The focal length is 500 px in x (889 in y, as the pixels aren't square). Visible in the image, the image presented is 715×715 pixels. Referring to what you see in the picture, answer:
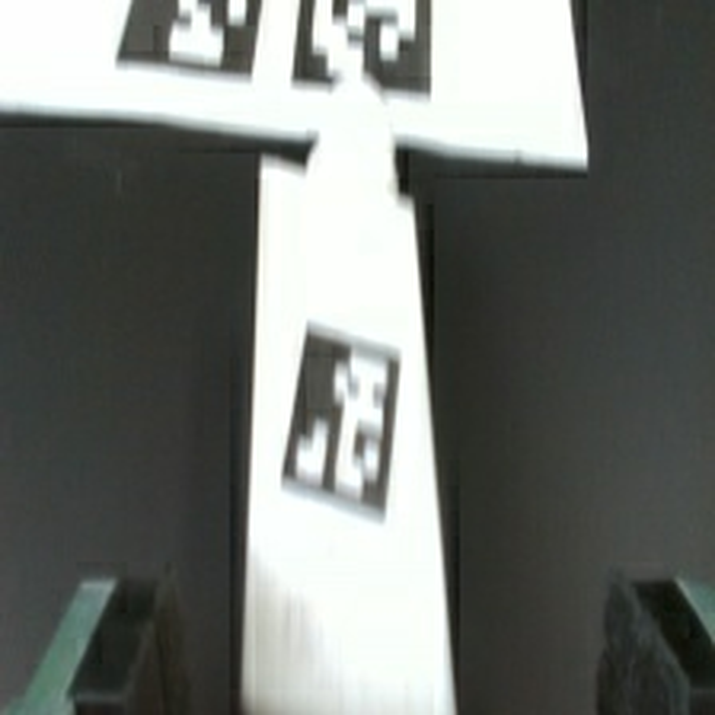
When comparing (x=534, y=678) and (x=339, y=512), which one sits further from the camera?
(x=534, y=678)

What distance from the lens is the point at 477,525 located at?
0.415 feet

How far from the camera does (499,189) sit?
6.28 inches

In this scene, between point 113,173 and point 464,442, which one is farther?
point 113,173

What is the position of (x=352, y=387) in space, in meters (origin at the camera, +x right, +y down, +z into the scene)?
(-0.002, 0.004, 0.097)

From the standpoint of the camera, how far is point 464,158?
0.163m

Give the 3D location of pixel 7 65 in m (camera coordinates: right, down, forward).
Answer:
(-0.122, -0.056, 0.173)

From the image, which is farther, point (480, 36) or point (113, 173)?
point (480, 36)

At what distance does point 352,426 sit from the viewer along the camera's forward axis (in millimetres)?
95

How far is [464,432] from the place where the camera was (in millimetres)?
134

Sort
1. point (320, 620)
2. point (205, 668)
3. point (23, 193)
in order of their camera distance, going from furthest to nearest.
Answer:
1. point (23, 193)
2. point (205, 668)
3. point (320, 620)

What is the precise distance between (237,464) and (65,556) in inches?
1.66

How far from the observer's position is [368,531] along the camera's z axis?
0.290 ft

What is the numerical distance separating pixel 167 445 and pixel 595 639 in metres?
0.109

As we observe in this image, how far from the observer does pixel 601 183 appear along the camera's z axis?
0.528 feet

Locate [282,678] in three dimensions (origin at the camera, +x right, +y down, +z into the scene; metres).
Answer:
(-0.013, 0.029, 0.081)

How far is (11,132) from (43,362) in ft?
0.182

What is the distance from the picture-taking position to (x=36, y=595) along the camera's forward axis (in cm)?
12.0

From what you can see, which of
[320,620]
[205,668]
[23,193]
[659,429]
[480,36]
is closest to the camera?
[320,620]

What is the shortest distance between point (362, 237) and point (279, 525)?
0.130ft

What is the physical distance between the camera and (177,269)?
149 millimetres

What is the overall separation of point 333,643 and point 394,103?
0.115 meters

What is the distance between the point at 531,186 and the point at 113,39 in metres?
0.145
